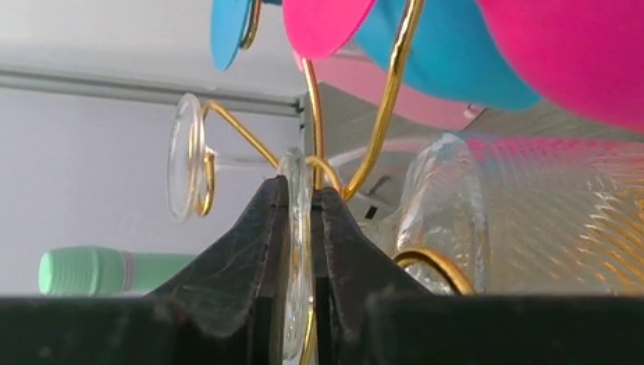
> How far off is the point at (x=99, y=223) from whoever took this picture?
90.9 centimeters.
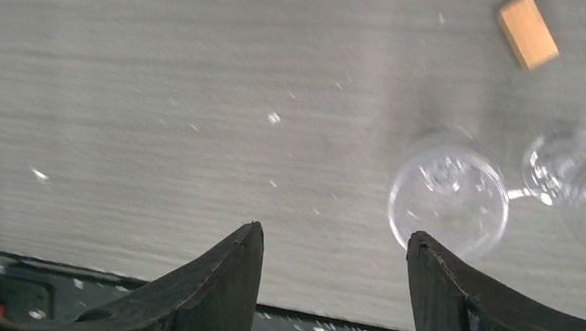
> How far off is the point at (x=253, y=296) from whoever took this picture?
13.5 centimeters.
